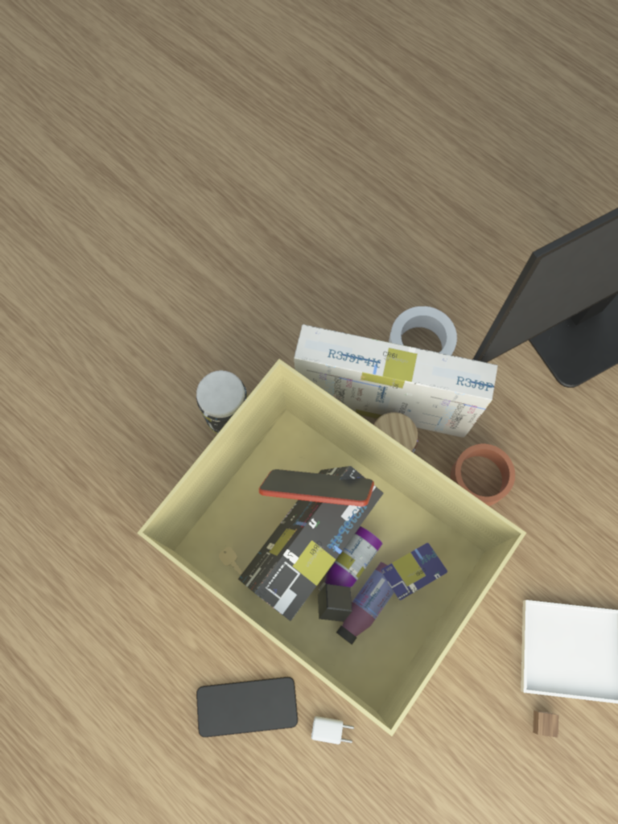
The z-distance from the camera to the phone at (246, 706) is 1067 mm.
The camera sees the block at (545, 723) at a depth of 1039 mm.
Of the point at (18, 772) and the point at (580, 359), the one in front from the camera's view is the point at (18, 772).
